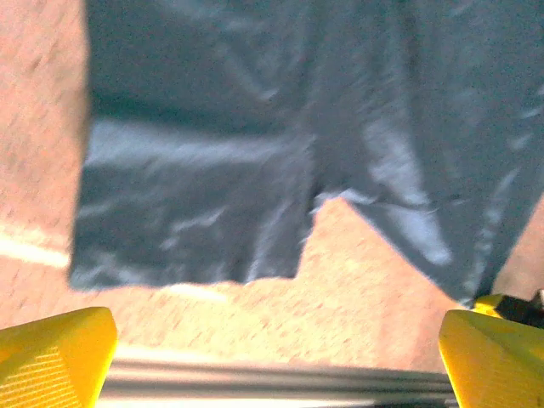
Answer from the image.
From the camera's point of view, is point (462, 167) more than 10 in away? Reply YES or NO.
YES
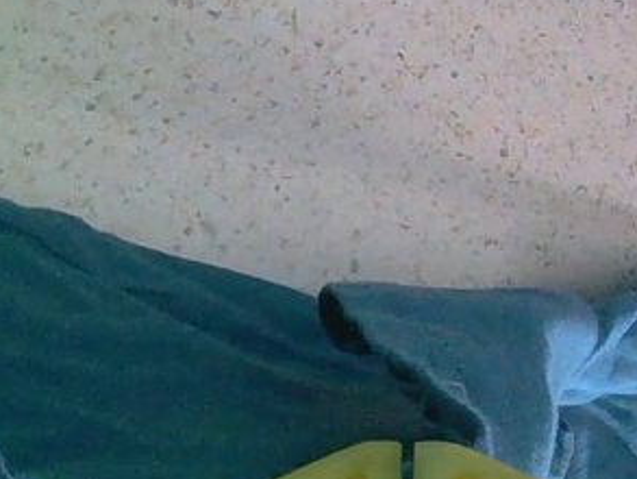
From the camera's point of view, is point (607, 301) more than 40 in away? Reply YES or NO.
NO
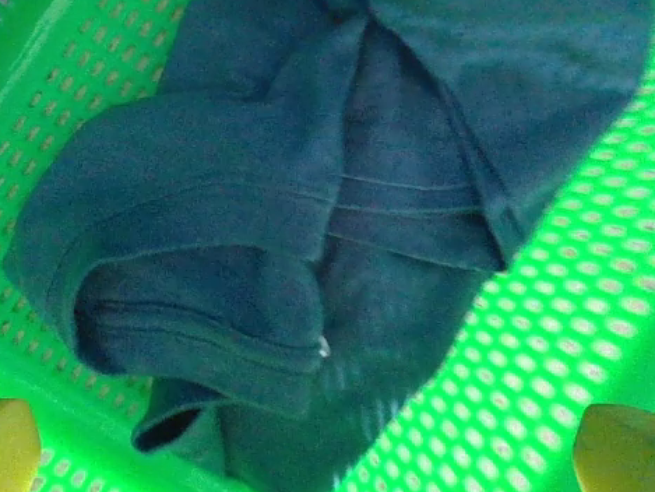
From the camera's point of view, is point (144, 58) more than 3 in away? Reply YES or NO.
YES
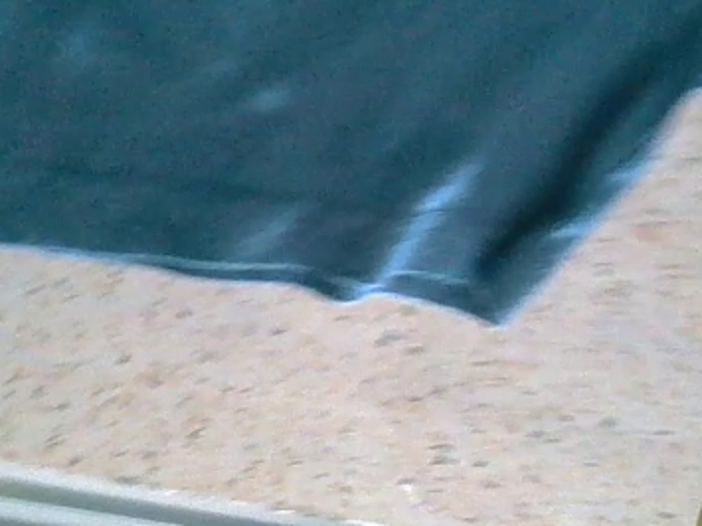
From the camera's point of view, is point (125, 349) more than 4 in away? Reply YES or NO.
YES
